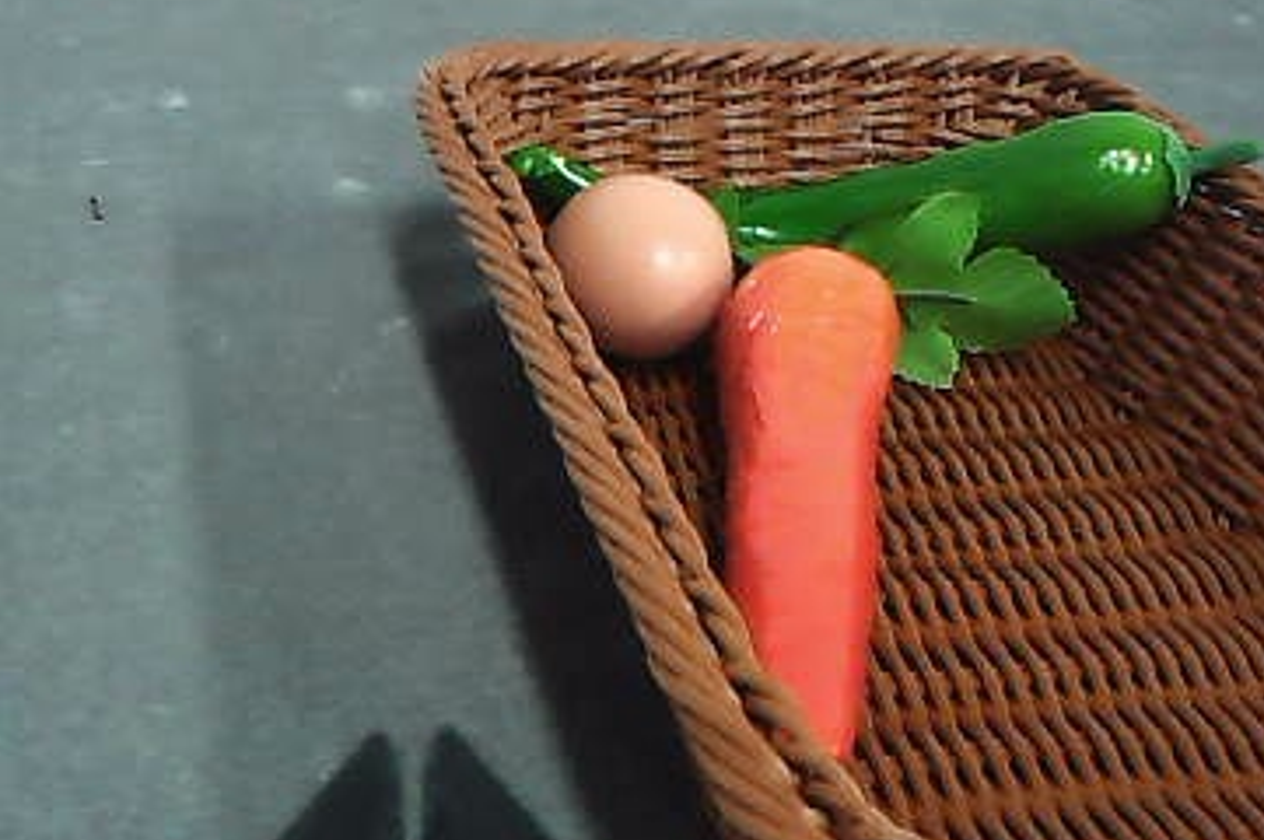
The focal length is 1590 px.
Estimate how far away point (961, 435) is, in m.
0.374
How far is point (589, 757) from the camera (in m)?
0.294
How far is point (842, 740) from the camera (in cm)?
26.0
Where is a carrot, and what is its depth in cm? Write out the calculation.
Pixel: (814, 323)
Endpoints: (730, 500), (877, 500)
Span in the image = 877 - 730 = 147 px
True span ~ 2.8 cm
Depth = focal length * true span / span in the image = 1590 * 2.8 / 147 = 30.3 cm
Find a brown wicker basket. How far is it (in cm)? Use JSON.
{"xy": [1178, 775], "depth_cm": 28.5}
